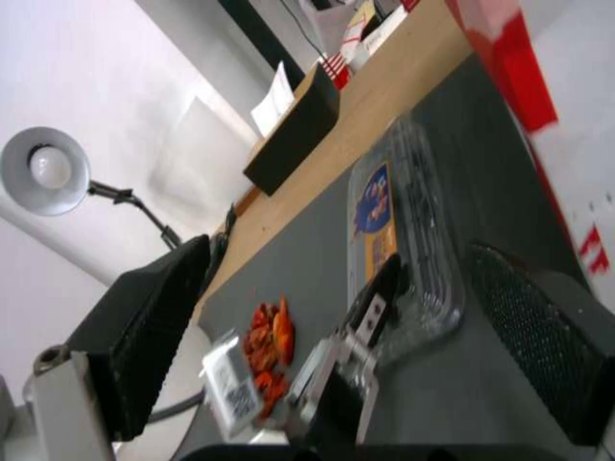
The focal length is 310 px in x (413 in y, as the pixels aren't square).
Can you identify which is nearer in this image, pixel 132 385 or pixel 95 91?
pixel 132 385

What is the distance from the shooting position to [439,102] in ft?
1.256

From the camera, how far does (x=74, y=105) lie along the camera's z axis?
2.623 feet

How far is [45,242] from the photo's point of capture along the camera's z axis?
1150mm

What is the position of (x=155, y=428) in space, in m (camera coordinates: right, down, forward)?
(-0.233, 0.228, 0.481)

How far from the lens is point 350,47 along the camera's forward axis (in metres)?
1.043

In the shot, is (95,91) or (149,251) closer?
(95,91)

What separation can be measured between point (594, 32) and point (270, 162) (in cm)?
63.1

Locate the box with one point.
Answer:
[419,193]

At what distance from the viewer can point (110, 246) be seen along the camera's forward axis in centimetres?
112.2

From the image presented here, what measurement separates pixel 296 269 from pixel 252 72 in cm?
53.2

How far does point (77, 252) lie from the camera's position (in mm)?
1168

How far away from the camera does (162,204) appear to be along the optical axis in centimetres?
96.9

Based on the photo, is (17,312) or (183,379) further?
(17,312)

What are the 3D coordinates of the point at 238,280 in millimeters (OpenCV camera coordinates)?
(-142, 75, 654)

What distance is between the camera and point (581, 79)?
79 mm

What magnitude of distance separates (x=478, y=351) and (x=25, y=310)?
4.470 ft

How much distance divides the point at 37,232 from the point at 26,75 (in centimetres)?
54.4
